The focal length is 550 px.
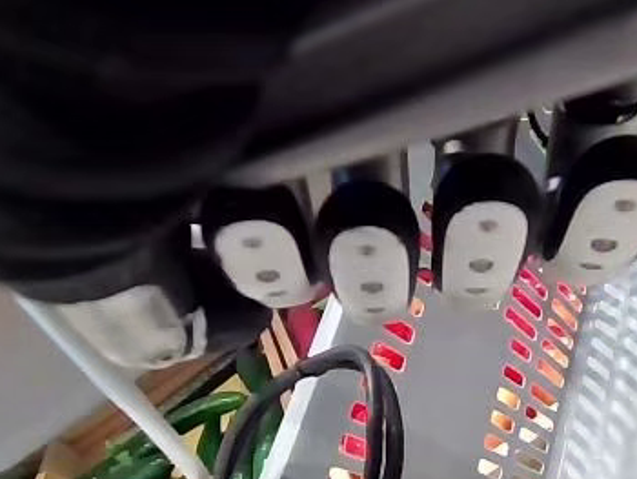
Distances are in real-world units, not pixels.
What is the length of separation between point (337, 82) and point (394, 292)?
0.043 meters

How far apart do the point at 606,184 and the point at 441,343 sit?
0.218m

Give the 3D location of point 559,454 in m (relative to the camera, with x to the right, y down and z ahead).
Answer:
(0.144, 0.128, 0.303)

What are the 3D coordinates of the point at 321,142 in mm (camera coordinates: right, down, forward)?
(0, -11, 65)

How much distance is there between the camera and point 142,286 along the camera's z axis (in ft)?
0.276

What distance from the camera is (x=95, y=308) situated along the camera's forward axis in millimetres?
85

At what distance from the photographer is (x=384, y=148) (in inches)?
2.57

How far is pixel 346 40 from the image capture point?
56 mm

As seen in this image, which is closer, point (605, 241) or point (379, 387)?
point (605, 241)

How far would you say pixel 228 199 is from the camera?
7.8 centimetres

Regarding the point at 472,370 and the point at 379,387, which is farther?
the point at 472,370

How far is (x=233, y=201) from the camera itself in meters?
0.078

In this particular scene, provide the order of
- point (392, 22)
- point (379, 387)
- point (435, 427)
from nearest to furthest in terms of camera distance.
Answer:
point (392, 22) < point (379, 387) < point (435, 427)

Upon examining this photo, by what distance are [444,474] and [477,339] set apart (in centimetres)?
7.7

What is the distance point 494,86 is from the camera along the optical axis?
0.059 meters

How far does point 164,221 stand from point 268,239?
0.016 m

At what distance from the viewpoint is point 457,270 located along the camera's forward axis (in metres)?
0.091

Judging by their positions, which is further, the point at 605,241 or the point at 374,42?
the point at 605,241

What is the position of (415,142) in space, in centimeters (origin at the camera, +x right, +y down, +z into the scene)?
(1.1, -1.1, 6.5)

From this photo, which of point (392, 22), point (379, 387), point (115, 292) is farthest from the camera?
point (379, 387)

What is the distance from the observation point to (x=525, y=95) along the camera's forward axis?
6.0 cm

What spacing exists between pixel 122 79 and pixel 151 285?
0.123ft
